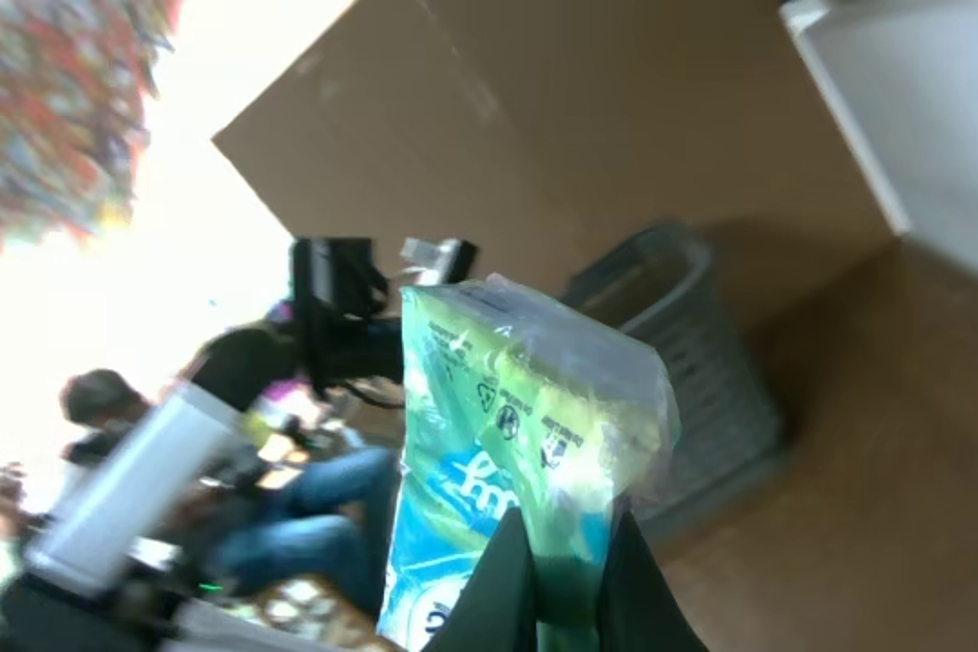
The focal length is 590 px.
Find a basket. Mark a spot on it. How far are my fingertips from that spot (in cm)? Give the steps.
Where the fingertips would meet: at (564, 539), depth ≈ 9.5 cm
Basket: at (738, 441), depth ≈ 68.6 cm
Forward = object depth - fingertip depth = 68.6 - 9.5 = 59.1 cm
Right of the fingertips ≈ 20.2 cm
Down from the fingertips ≈ 10.2 cm
Straight-line distance = sqrt(forward^2 + right^2 + down^2) = sqrt(59.1^2 + 20.2^2 + 10.2^2) = 63.3 cm
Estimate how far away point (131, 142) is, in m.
2.494
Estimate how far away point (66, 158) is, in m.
2.503
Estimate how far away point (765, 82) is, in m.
0.835
